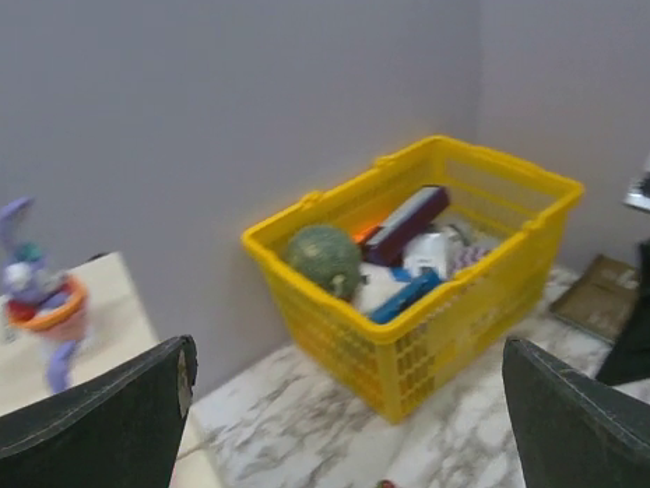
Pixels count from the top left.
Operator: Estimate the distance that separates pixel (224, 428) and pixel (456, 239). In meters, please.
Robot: 0.521
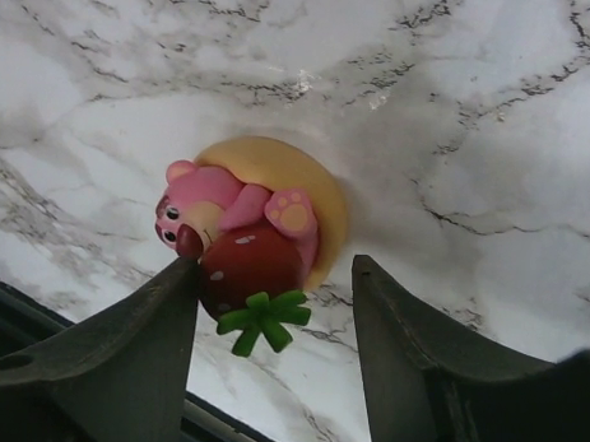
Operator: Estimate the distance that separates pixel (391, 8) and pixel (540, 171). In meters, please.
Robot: 0.060
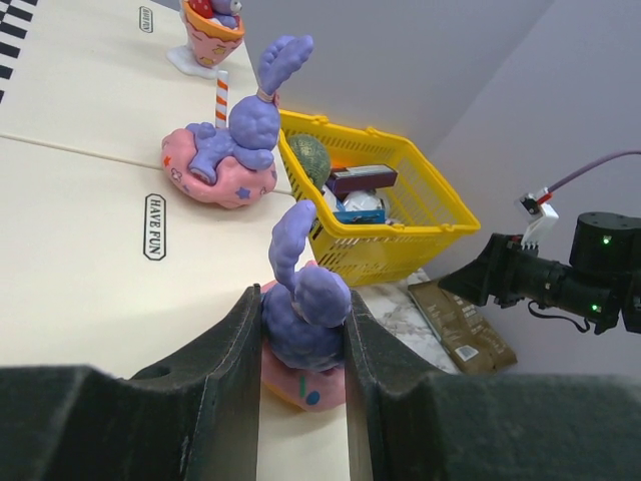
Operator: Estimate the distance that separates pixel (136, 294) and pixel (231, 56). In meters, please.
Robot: 0.268
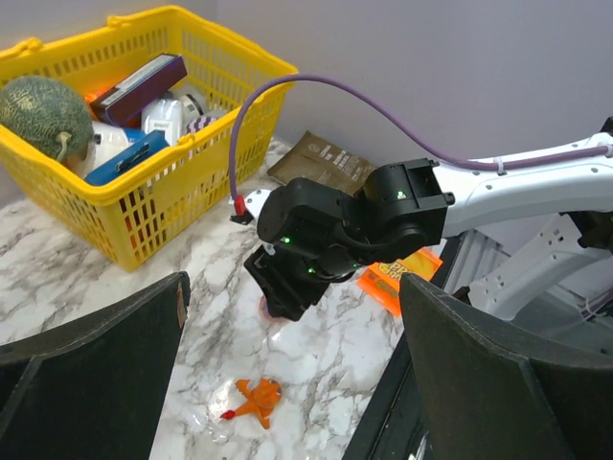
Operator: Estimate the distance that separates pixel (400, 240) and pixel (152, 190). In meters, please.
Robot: 0.365
